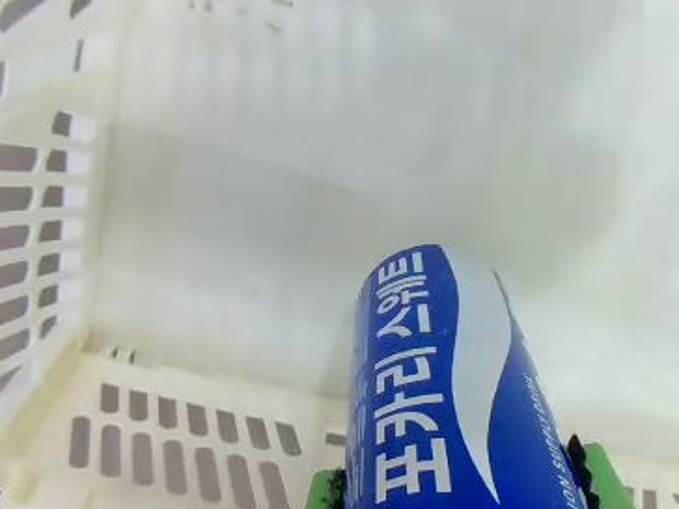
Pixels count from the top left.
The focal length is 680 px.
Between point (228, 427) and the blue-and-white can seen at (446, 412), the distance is twelve centimetres.
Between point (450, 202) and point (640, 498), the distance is fourteen centimetres.
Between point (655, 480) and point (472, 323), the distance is sixteen centimetres.
